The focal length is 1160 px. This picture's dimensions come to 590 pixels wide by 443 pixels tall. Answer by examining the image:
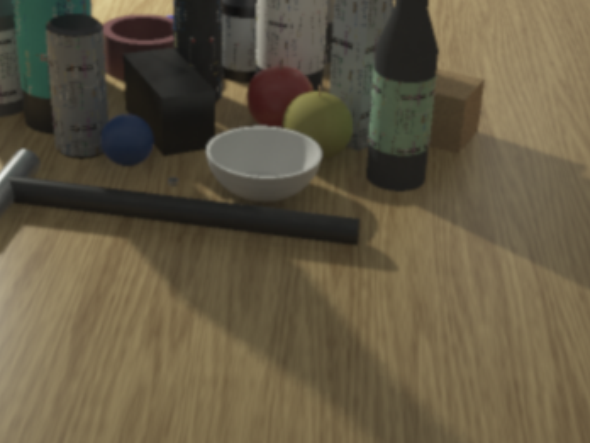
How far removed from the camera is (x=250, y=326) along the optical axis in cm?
93.6

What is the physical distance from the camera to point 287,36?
1264 millimetres

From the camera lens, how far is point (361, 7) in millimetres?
1148

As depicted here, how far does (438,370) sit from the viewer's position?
2.927 ft

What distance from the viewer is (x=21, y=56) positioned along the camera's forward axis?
3.936 ft

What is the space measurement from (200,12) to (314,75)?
0.144m

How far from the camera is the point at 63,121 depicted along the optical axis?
1158mm

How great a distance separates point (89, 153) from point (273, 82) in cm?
20.2

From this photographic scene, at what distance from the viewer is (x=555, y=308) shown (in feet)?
3.199

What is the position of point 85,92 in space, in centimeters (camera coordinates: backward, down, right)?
(-114.1, -12.3, -20.1)

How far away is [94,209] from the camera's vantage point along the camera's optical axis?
1.072 m

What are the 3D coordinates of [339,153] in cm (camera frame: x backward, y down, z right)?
(-121.5, -7.1, 4.7)

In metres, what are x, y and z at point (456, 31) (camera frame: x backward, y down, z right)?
(-1.547, -0.253, 0.216)

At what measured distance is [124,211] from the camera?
3.500 feet

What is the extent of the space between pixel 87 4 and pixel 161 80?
10.3 centimetres
